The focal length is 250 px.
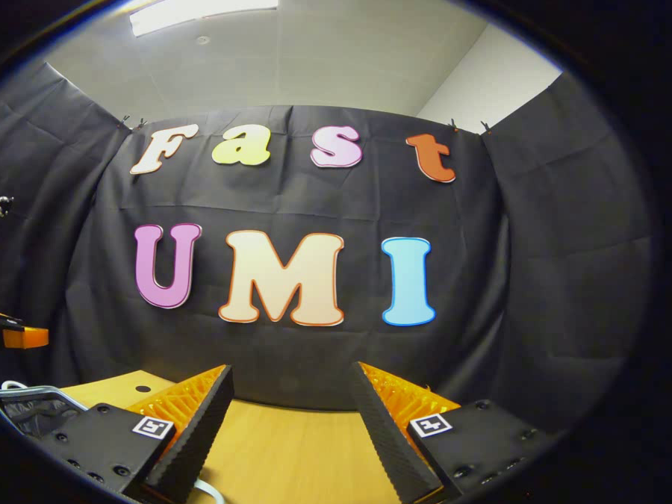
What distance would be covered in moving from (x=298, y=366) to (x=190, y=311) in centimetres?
40.3

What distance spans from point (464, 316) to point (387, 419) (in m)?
0.86

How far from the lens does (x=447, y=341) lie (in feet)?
2.49

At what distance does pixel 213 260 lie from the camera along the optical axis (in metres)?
0.69

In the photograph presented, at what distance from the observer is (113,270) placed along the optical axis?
61.6 cm

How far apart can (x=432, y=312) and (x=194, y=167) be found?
1086 mm

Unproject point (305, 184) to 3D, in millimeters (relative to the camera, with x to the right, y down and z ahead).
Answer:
(-106, -282, 840)

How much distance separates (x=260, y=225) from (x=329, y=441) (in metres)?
0.80

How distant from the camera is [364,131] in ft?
3.11

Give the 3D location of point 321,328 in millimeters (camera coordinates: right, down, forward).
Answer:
(-40, 271, 711)

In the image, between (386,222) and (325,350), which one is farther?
(386,222)

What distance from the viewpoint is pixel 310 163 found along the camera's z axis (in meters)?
0.87

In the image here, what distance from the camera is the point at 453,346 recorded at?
2.506ft

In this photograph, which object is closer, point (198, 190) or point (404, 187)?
point (198, 190)

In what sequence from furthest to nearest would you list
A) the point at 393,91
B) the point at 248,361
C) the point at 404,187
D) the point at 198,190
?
1. the point at 393,91
2. the point at 404,187
3. the point at 198,190
4. the point at 248,361

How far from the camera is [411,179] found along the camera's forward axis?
2.932 feet

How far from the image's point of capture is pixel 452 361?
76.3 centimetres

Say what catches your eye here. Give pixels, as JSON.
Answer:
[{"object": "strip light", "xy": [205, 1]}, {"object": "pale loop handle", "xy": [209, 502]}]
